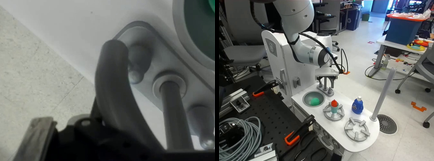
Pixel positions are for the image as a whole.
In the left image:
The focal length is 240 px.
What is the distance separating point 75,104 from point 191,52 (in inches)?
31.05

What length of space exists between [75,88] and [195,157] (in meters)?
0.887

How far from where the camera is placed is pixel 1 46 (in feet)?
3.104

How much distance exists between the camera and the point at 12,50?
0.943 meters

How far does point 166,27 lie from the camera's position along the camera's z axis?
25.3cm

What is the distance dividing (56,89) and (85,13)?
0.748 meters

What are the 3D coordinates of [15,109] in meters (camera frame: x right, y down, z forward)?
(-0.394, 0.126, 1.075)

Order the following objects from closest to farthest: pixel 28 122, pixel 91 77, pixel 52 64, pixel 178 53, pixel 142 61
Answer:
pixel 142 61 < pixel 178 53 < pixel 91 77 < pixel 52 64 < pixel 28 122

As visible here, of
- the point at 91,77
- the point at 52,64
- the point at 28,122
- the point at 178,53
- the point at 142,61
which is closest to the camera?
the point at 142,61

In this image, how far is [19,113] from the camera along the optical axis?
1.078 m

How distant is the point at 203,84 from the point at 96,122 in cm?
17.8

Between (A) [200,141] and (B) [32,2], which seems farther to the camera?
(B) [32,2]

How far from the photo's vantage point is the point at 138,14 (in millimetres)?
253

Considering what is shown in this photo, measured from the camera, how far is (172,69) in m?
0.256

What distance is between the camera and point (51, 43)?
0.289m

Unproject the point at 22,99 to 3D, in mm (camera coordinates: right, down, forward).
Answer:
(-355, 79, 1041)

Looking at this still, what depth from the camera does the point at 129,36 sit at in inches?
9.84

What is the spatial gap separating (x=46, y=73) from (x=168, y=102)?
0.797 meters

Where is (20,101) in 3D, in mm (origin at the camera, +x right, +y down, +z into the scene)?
(-366, 87, 1048)

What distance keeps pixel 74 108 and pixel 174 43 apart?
0.797m

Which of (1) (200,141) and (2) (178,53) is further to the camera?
(2) (178,53)

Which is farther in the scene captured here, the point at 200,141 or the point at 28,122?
the point at 28,122

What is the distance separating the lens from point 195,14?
0.243 metres
